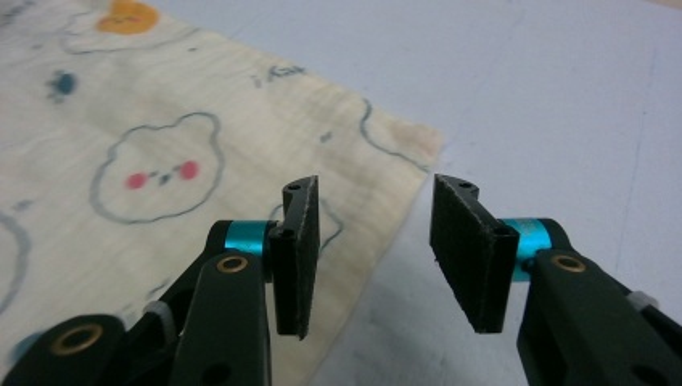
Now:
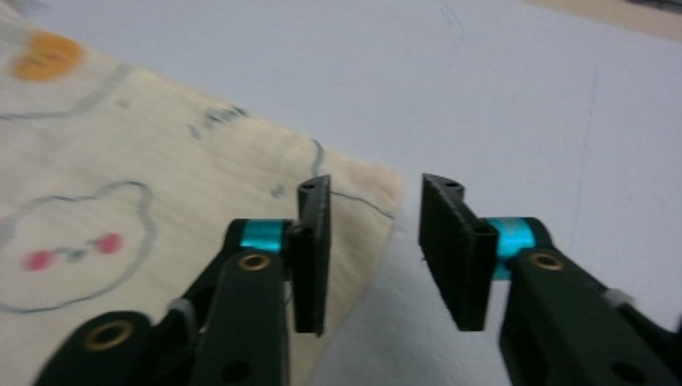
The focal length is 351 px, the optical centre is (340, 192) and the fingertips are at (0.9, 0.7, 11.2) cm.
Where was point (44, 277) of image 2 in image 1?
[140, 195]
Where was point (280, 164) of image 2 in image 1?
[332, 116]
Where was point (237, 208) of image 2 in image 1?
[290, 148]
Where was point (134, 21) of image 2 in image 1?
out of view
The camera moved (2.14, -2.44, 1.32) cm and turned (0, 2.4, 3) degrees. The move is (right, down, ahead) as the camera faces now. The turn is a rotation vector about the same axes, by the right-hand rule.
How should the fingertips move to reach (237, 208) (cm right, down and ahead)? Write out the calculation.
Match in image 1: (290, 148)
Lens distortion: small
With the camera's turn undone = (290, 148) rotated by (0, -2.4, -3) degrees = (273, 151)
Disparity in y = 151 − 208 = -57 px
Pixels from centre = 151 − 192 = -41 px
Depth = (focal length × move down − pixels from centre × move ahead) ÷ disparity = (351 × (-2.44) − (-41) × 1.32) ÷ (-57) = (-856.44 − (-54.12)) ÷ (-57) = -802.32 ÷ (-57) = 14.1 cm
Right of the camera = (x − centre x) × depth ÷ focal length = (237 − 340) × 14.1 ÷ 351 = -4.1 cm
Down from the camera = (y − centre y) × depth ÷ focal length = (208 − 192) × 14.1 ÷ 351 = 0.6 cm
From the fingertips = (right, down, depth) − fingertips = (-4.1, 0.6, 14.1) − (0.9, 0.7, 11.2) = (-5.0, -0.1, 2.9) cm
Between the fingers? no
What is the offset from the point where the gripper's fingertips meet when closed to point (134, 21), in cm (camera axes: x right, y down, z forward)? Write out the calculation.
Match in image 1: out of view, so can't triangulate
Estimated depth ≈ 20.3 cm
Right of the camera ≈ -12.1 cm
Down from the camera ≈ -10.0 cm
From the fingertips = (right, down, depth) − fingertips = (-12.1, -10.0, 20.3) − (0.9, 0.7, 11.2) = (-13.0, -10.7, 9.1) cm
Between the fingers? no
